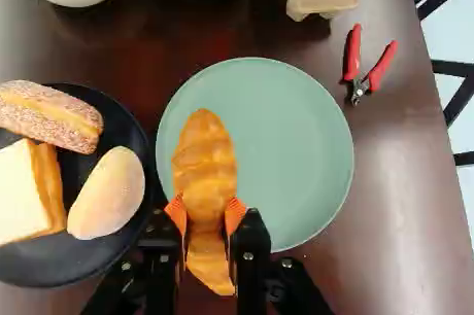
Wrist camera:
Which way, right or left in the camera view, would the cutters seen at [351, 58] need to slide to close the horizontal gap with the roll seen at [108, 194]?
left
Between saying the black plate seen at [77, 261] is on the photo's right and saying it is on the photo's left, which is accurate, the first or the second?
the second
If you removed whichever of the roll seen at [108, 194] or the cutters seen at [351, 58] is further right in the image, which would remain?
the roll
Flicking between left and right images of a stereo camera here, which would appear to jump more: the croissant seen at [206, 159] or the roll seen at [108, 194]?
the croissant
